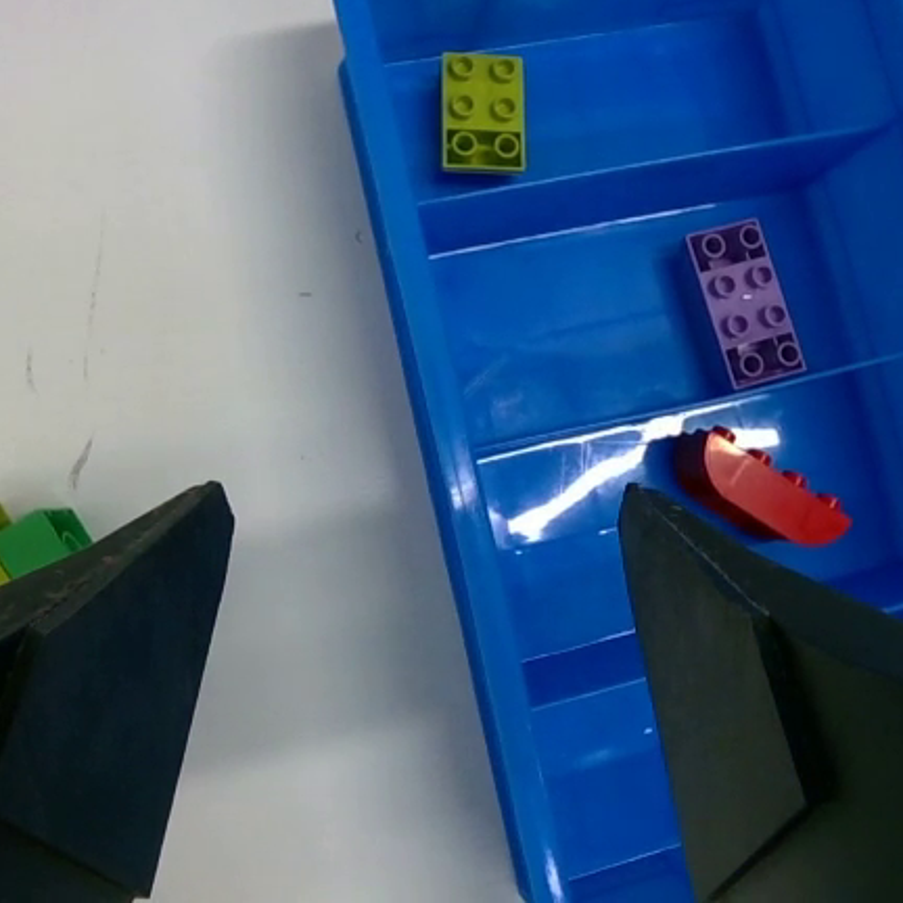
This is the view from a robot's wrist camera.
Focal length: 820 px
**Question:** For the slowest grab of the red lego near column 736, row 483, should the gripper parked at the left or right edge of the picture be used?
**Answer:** left

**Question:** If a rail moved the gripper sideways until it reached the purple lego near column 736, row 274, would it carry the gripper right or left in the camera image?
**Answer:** right

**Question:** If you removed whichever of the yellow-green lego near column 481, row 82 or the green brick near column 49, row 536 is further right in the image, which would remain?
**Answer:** the green brick

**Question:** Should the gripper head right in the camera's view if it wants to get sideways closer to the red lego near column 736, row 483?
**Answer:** yes

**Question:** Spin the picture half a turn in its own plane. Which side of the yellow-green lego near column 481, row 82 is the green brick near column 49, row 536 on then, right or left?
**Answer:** right

